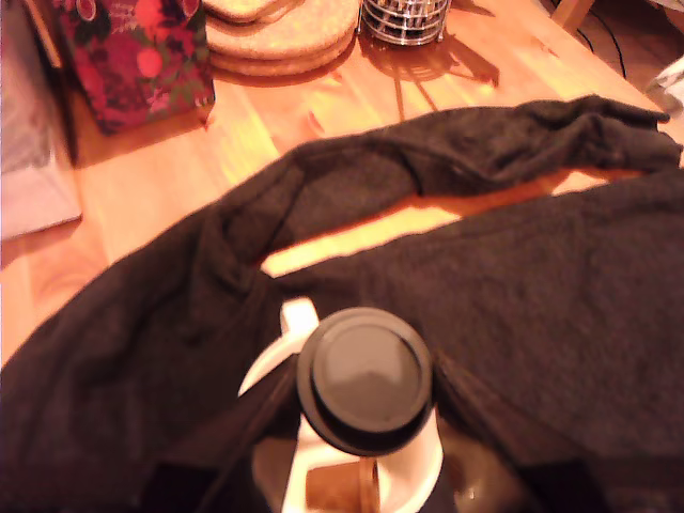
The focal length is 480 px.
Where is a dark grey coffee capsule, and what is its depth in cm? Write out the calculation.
Position in the image: (363, 376)
Edge pixels: (361, 307), (366, 456)
Apparent size = √((366 − 361)² + (456 − 307)²) = 149 px
Physical size ≈ 3.4 cm
Distance from the camera = focal length × physical size ÷ apparent size = 480 × 3.4 ÷ 149 = 11.0 cm
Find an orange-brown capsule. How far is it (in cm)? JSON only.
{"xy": [340, 487], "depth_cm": 22.4}
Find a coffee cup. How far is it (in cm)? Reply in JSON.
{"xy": [286, 333], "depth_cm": 22.1}
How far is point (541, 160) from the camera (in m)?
0.36
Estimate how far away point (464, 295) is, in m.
0.31
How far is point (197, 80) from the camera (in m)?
0.38
